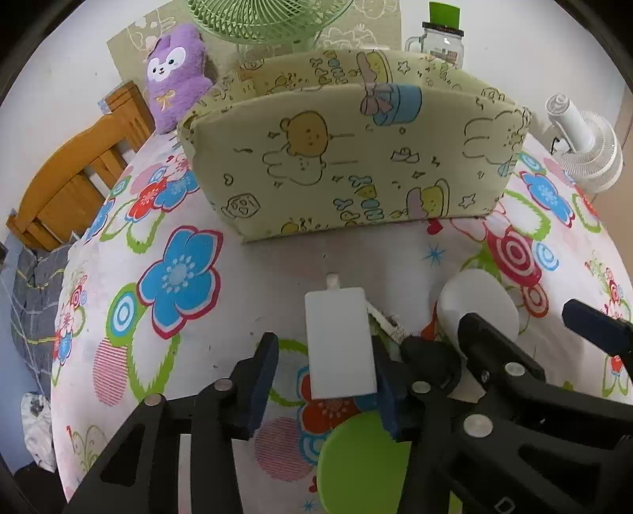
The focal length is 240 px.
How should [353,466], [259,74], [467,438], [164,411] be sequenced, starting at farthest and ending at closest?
[259,74] → [353,466] → [164,411] → [467,438]

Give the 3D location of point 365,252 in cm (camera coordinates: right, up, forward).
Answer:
(3.0, 1.5, 15.3)

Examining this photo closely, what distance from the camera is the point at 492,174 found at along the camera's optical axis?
11.4 cm

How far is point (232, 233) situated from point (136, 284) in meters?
0.099

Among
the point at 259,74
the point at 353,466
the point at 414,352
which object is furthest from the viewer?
the point at 259,74

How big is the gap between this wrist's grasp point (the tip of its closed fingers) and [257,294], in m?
0.048

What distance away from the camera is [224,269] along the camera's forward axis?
0.160 meters

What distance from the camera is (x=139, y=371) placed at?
5.06 inches

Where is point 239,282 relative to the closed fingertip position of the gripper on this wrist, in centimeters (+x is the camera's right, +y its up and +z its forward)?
(-5.2, 3.1, 2.3)

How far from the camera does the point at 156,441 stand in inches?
1.77

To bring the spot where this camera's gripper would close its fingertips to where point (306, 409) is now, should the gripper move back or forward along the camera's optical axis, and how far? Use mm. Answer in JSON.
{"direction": "back", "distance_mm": 18}

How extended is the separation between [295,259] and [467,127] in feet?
0.424

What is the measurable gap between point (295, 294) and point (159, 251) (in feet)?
0.445

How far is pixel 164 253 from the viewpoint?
0.581ft

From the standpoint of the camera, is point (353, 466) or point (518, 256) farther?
point (518, 256)

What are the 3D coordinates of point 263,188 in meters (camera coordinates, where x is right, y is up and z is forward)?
(-0.030, 0.047, 0.121)

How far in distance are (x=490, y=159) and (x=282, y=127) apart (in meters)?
0.117

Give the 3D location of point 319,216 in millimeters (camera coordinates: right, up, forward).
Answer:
(0, 37, 146)

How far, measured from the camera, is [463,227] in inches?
6.14

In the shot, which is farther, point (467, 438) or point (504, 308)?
point (504, 308)

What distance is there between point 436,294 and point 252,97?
226 millimetres

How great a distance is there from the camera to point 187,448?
104mm

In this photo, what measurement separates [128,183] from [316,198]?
1.077ft

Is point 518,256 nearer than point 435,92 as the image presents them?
No

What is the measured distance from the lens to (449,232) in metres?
0.155

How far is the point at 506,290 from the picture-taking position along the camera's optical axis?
5.02 inches

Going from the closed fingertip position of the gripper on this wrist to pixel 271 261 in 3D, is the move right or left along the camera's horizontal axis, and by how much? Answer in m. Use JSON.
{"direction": "left", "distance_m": 0.031}
